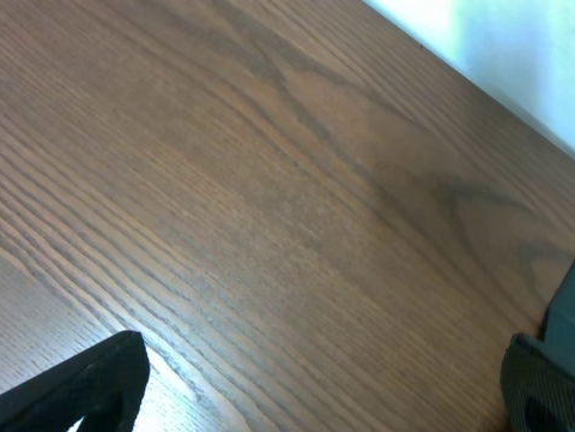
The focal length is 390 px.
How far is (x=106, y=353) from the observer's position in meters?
0.083

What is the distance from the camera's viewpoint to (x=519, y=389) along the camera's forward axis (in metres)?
0.082

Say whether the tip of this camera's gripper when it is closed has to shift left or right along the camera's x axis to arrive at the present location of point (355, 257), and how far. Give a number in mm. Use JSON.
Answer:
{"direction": "right", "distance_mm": 49}

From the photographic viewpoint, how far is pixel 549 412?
73 millimetres

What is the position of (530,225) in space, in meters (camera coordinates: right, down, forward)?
(0.214, 0.008, 0.324)

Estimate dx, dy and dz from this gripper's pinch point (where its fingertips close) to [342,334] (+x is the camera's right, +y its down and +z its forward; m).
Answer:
(0.037, 0.061, 0.214)

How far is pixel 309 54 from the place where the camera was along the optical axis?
34.2 centimetres

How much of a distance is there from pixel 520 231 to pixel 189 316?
0.287 metres

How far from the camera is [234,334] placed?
30.8cm

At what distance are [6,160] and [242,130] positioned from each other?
0.186 m

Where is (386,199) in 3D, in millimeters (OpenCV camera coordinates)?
(84, -14, 325)

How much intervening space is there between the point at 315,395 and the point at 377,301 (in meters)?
0.088

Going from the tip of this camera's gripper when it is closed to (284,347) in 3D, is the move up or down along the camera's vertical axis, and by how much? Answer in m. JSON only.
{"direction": "down", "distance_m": 0.069}

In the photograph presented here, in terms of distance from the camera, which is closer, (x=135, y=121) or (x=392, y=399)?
(x=392, y=399)

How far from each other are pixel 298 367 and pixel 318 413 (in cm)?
3.8

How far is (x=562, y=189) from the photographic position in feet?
1.081

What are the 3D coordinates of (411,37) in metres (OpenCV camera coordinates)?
(0.114, -0.164, 0.348)

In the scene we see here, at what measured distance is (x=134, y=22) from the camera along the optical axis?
343mm

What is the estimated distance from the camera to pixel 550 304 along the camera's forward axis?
315mm

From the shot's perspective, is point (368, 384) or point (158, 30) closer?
point (368, 384)

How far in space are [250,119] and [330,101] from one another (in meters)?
0.070

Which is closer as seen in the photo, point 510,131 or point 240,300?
point 240,300

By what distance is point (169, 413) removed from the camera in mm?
299

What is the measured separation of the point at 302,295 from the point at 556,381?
0.248 m

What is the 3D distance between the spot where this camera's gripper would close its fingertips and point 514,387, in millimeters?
46
